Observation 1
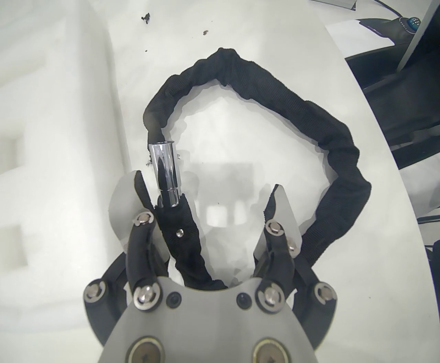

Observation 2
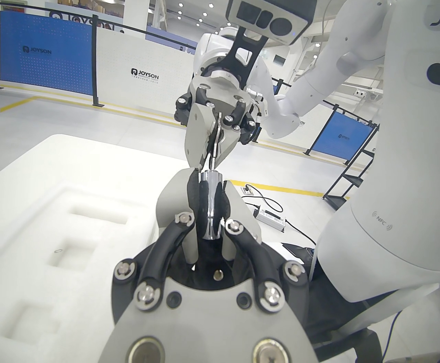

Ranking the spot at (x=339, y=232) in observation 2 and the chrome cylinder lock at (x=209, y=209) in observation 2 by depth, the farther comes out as the spot at (x=339, y=232) in observation 2.
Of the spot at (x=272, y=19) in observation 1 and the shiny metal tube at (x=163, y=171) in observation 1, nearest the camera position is the shiny metal tube at (x=163, y=171) in observation 1.
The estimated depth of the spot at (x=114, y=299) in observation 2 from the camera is 0.06m.
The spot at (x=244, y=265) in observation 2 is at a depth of 0.08m.
